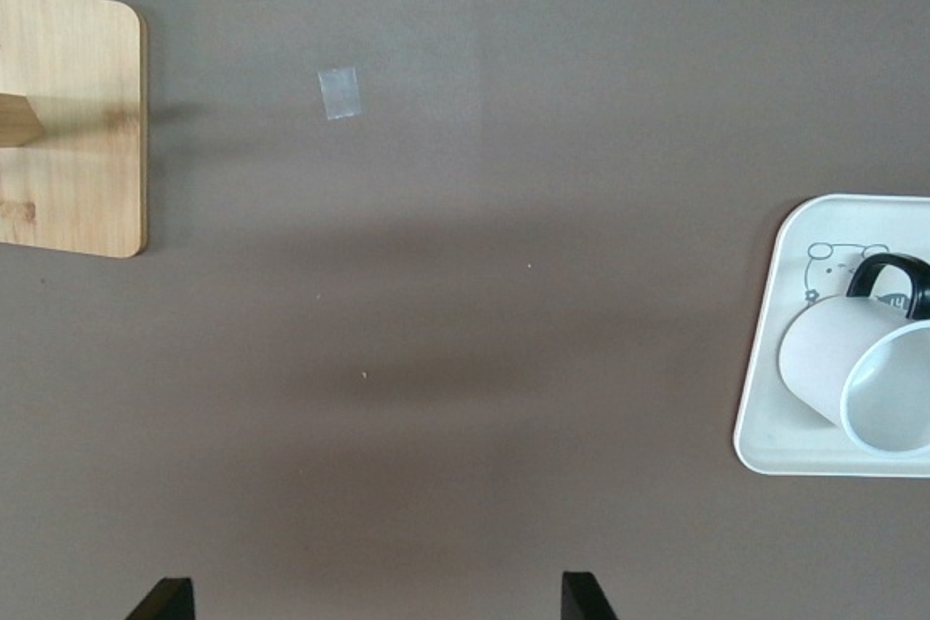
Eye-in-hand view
### To get the cup at (853, 350) more centred, should the arm rotate the camera a bit left?
no

### If the gripper closed right now aiming at the black loop handle at (863, 289), on which side of the black loop handle at (863, 289), from the camera's view, would the gripper close, right or left?
left

